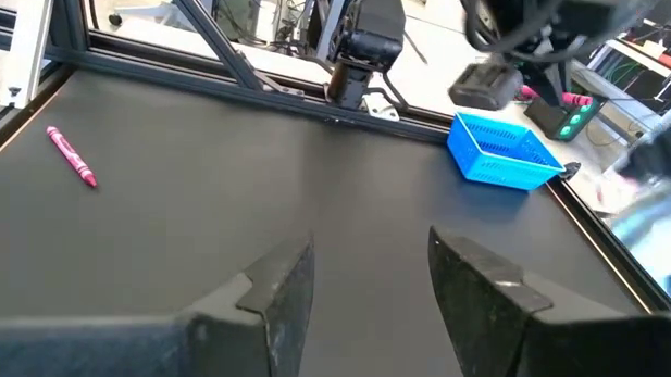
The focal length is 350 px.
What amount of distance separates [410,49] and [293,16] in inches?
51.41

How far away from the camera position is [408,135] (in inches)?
21.83

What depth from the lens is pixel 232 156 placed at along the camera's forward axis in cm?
40.1

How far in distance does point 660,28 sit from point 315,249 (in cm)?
372.9

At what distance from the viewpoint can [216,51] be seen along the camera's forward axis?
44.1 centimetres

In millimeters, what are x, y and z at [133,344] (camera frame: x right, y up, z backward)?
(-20, -16, -36)

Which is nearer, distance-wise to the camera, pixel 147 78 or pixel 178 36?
pixel 147 78

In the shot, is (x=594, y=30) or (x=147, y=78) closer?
(x=594, y=30)

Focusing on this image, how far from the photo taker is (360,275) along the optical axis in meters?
0.33

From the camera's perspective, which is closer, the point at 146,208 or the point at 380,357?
the point at 380,357

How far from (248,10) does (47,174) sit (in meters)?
2.33

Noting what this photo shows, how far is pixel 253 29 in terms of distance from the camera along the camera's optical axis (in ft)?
7.95

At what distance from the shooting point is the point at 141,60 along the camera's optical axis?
0.46m

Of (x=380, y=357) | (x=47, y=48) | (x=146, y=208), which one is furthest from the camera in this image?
(x=47, y=48)

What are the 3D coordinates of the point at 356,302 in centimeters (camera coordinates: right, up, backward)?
(1.8, -10.0, -31.1)

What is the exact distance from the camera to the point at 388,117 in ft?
1.77

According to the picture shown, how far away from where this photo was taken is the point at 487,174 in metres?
0.51

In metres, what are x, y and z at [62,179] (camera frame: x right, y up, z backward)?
(-0.242, 0.008, -0.313)

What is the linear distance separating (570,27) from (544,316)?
0.29m

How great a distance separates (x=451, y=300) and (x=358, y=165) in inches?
14.94

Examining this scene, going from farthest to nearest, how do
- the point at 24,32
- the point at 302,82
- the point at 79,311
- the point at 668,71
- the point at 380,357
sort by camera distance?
the point at 668,71 > the point at 302,82 > the point at 24,32 > the point at 380,357 > the point at 79,311

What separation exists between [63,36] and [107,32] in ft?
0.23

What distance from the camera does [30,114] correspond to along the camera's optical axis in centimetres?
36.1
